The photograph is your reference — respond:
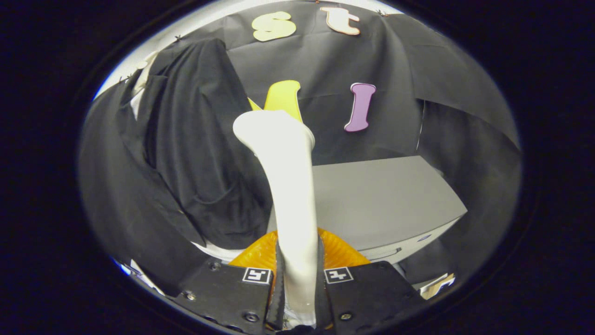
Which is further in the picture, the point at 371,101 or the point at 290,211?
the point at 371,101

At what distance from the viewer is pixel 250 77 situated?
1.588 feet

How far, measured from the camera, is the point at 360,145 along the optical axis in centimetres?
79.3

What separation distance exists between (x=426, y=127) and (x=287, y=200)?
87.6 centimetres

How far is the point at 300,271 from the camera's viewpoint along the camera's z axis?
0.096 m

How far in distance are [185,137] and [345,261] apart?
0.315m

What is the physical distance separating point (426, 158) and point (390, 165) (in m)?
0.461

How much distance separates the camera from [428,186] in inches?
12.73

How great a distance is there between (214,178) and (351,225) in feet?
0.969

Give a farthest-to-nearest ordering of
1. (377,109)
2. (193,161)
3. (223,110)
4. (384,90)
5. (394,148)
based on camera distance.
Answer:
(394,148) → (377,109) → (384,90) → (193,161) → (223,110)

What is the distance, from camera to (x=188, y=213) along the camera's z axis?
1.002 feet

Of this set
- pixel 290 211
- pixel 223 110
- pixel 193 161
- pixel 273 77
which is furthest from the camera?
pixel 273 77

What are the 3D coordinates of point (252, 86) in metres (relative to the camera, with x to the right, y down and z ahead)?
(-0.199, -0.415, 0.509)

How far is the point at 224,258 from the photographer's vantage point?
45.7cm

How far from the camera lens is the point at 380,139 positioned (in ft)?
2.489

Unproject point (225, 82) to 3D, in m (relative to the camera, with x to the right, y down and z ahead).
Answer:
(-0.128, -0.178, 0.188)

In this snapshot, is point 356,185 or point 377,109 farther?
point 377,109

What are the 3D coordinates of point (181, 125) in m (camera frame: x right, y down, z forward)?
(-0.222, -0.103, 0.202)

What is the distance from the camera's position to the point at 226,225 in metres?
0.312

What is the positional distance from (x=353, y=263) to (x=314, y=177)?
361 millimetres

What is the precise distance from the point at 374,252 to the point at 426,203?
200 mm

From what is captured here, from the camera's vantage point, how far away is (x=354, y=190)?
37.0 cm
